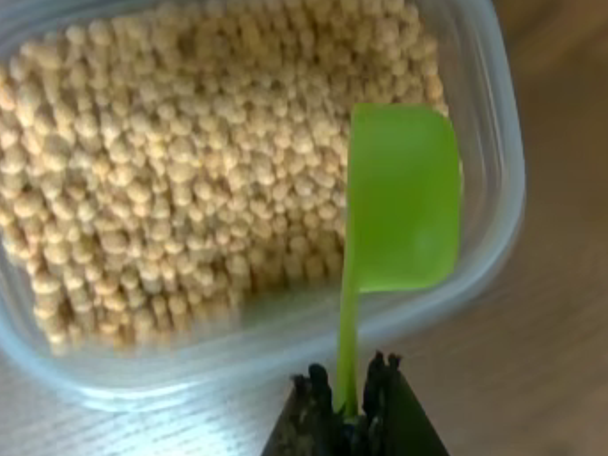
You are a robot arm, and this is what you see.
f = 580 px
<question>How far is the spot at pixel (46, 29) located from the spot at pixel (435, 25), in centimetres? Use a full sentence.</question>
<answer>The distance separating the spot at pixel (46, 29) and the spot at pixel (435, 25) is roughly 11.1 cm.</answer>
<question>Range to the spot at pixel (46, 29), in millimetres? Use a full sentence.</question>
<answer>The spot at pixel (46, 29) is at a depth of 153 mm.</answer>
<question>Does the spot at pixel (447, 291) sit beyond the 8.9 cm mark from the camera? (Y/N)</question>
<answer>Y.</answer>
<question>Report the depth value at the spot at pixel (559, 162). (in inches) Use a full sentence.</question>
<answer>The spot at pixel (559, 162) is at a depth of 10.1 in.</answer>
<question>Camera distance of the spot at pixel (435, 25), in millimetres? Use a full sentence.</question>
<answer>From where the picture was taken, the spot at pixel (435, 25) is about 176 mm away.</answer>
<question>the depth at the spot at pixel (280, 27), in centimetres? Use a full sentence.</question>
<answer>Measured from the camera, the spot at pixel (280, 27) is 17.9 cm away.</answer>
